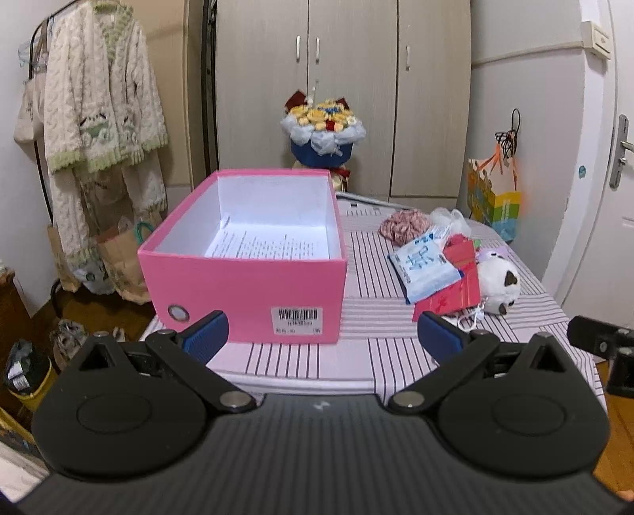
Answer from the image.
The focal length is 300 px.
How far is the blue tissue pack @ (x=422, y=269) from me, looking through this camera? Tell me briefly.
The blue tissue pack @ (x=422, y=269) is at a depth of 0.395 metres.
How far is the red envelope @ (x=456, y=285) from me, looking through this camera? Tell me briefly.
The red envelope @ (x=456, y=285) is at a depth of 0.353 metres.
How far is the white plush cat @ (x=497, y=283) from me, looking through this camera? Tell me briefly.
The white plush cat @ (x=497, y=283) is at a depth of 0.321 metres.
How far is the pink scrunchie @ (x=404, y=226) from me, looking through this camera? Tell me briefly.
The pink scrunchie @ (x=404, y=226) is at a depth of 0.494 metres.
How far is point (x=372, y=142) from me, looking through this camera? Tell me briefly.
Point (x=372, y=142) is at a depth of 1.127 metres.
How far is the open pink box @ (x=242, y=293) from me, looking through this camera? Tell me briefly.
The open pink box @ (x=242, y=293) is at a depth of 0.270 metres.
